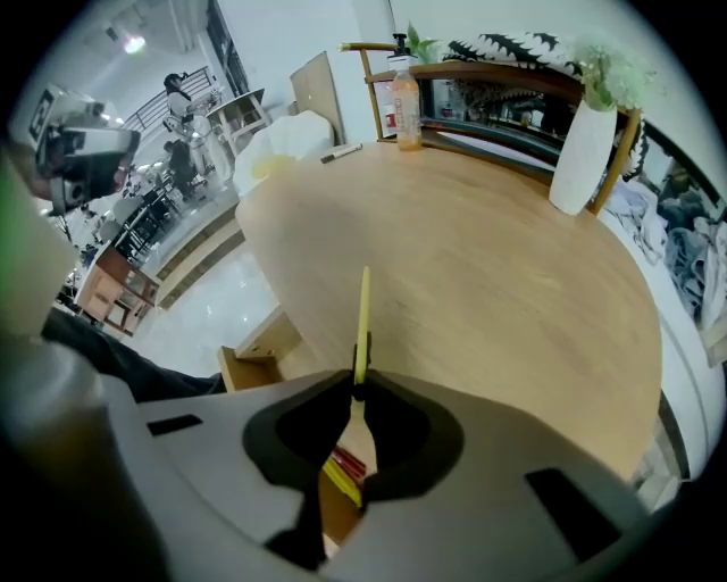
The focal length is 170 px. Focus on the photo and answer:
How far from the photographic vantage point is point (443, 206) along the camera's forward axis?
216 millimetres

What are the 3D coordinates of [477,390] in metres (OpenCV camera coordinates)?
(0.086, 0.075, 0.100)

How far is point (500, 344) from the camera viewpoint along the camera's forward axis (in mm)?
112

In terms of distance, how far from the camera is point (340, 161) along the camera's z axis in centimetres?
40.9

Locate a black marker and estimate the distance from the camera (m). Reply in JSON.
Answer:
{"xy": [340, 151], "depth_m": 0.434}

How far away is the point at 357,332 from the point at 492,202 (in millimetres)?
266

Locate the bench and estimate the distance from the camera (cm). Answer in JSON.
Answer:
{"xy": [487, 284], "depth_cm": 14.2}

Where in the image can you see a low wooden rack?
(500, 85)

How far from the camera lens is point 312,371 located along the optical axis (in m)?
0.247

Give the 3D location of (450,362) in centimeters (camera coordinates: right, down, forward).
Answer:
(6.9, 5.7, 11.6)

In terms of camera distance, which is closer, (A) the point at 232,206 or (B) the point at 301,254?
(B) the point at 301,254

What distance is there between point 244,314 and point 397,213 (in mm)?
959

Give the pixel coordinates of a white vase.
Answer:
(583, 158)

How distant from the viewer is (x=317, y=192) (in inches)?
12.50

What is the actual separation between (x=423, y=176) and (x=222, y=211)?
1701 millimetres

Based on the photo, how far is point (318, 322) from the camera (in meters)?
0.159

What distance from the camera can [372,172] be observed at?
325 mm

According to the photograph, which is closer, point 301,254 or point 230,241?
point 301,254

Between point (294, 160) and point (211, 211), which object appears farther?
point (211, 211)

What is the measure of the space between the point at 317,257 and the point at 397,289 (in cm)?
10.7

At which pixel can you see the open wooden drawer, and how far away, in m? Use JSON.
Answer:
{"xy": [252, 362], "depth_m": 0.237}

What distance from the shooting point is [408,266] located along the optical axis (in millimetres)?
172

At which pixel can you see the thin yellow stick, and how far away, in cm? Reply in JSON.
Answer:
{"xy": [365, 318], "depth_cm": 12.5}
